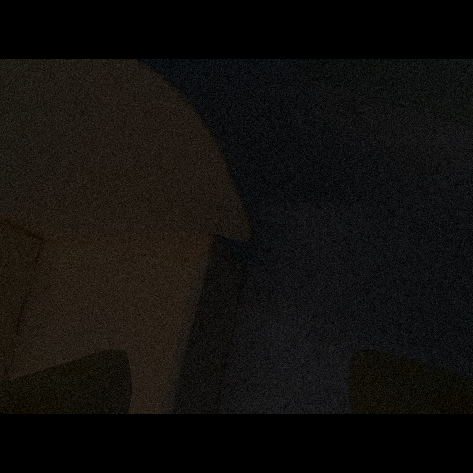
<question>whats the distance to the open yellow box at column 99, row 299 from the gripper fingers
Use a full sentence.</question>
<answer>The straight-line distance between the gripper tips and the open yellow box at column 99, row 299 is 16 cm.</answer>
